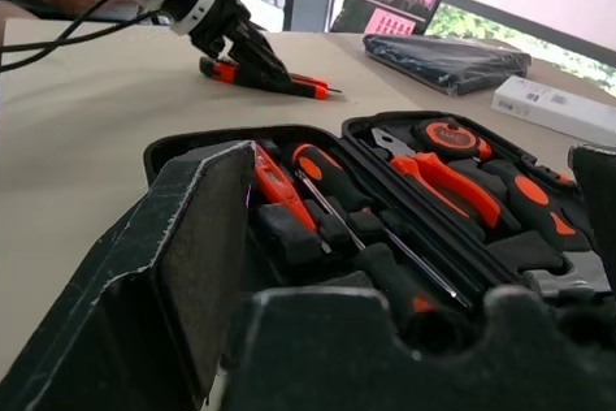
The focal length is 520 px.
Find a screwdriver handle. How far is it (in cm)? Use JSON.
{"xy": [315, 161], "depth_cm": 36.2}
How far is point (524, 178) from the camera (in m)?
0.389
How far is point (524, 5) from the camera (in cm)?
102.2
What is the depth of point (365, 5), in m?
1.155
